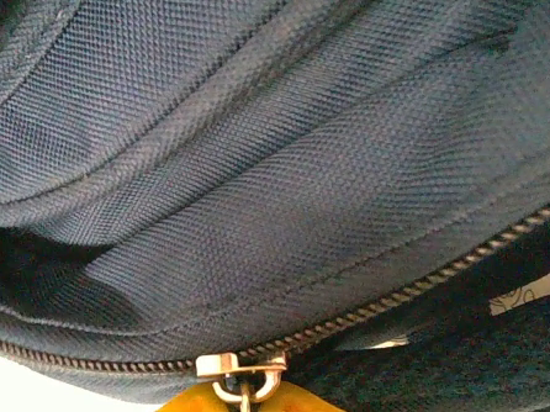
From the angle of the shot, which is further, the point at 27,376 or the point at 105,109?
the point at 27,376

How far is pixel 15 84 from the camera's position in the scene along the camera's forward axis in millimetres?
85

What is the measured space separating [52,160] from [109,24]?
28 millimetres

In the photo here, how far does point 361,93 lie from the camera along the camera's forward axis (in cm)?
8.0

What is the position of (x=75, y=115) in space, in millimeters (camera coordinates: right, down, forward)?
(-36, -16, 85)

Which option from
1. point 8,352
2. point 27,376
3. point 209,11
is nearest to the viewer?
point 209,11

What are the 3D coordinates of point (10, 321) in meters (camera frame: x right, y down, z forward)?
(-0.056, 0.024, 0.097)

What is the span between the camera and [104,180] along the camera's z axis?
87mm

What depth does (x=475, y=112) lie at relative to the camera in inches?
3.04

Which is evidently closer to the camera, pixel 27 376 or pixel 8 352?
pixel 8 352

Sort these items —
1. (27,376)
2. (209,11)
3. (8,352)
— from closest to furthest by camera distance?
(209,11)
(8,352)
(27,376)

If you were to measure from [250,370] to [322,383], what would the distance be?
1.9cm

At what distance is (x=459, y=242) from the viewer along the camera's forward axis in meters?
0.079

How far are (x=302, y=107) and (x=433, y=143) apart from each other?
2.2cm

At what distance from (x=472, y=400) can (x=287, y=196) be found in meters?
0.057

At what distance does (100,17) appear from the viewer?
0.078 metres

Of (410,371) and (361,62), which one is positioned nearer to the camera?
(361,62)

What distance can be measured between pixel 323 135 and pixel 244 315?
0.034m

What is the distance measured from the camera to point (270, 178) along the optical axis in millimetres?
84

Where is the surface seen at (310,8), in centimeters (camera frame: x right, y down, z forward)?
(0.5, -2.9, 7.2)

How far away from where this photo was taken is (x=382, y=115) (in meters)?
0.079

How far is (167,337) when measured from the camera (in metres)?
0.088
